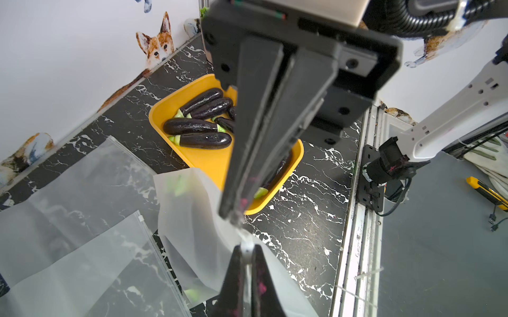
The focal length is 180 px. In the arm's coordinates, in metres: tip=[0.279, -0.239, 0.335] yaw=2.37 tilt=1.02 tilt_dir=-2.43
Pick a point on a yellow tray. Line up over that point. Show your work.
Yellow tray: pixel (208, 161)
Spot straight below the gripper: (224, 265)
Offset right in the image ~ -0.056 m
Offset up in the image ~ 0.216 m
Image right, in the arm's axes = (cos(yaw), sin(yaw)) = (cos(2.37), sin(2.37)) = (-0.717, 0.697)
Image up, in the arm's axes = (-sin(yaw), cos(yaw)) = (-0.697, -0.717)
Move = offset right * image right + offset up * image up = -0.056 * (-0.717, 0.697) + 0.216 * (-0.697, -0.717) = (-0.110, -0.194) m
Target = tip + move = (0.279, -0.239) + (-0.110, -0.194) = (0.169, -0.433) m
Distance to move = sqrt((-0.110)**2 + (-0.194)**2) = 0.223 m
Lined up already (within 0.02 m)? 0.223 >= 0.02, so no
